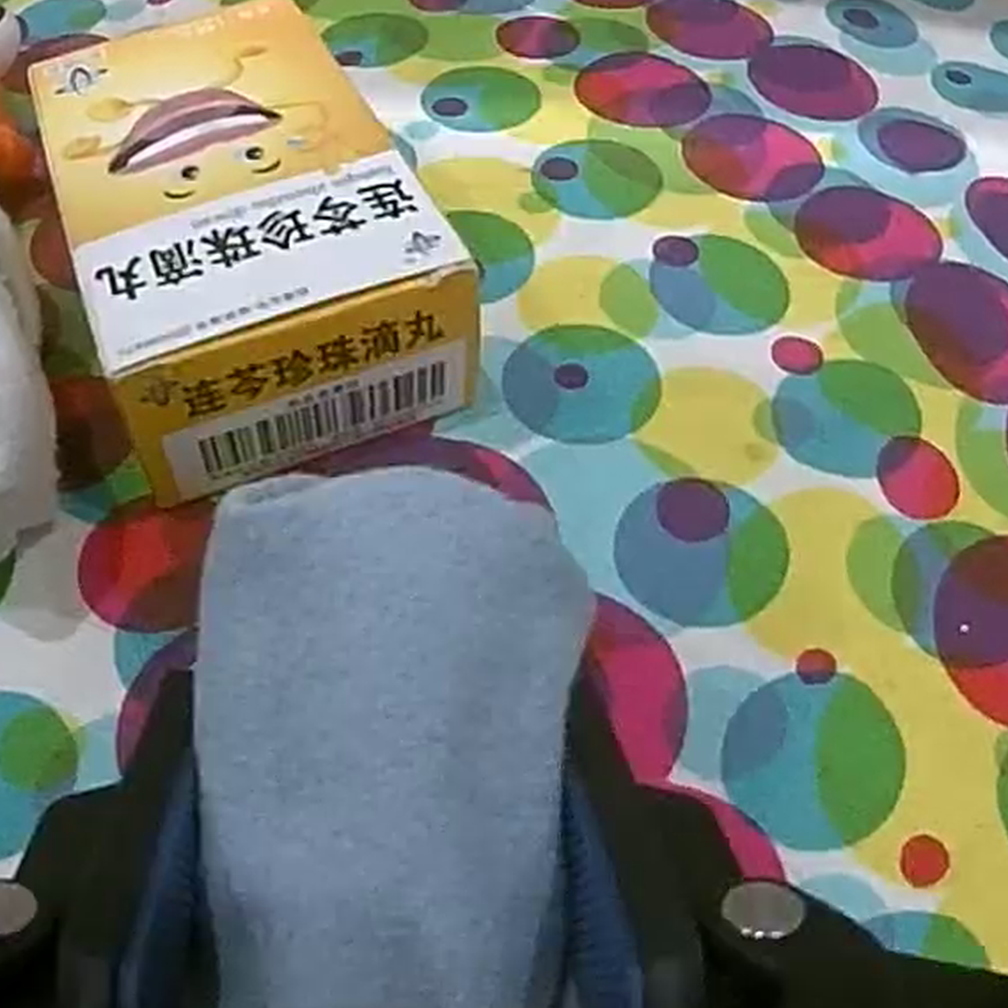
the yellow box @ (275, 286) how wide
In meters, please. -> About 0.050 m.
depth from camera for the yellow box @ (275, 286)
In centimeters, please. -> About 14.2 cm.
